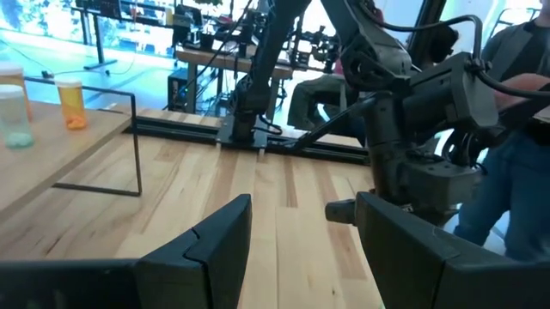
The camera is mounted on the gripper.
how far sideways is the small orange bottle seen at <70, 85> from the tool tip
I need it in inches.
Answer:
10.2 inches to the left
wrist cam: the small orange bottle seen at <70, 85> above or below the jaws' center line, how far
I need it in inches.
Answer:
1.0 inches up
How far in the gripper's pointing direction does the small orange bottle seen at <70, 85> lie beyond the fingertips, in inches?
Answer:
9.4 inches
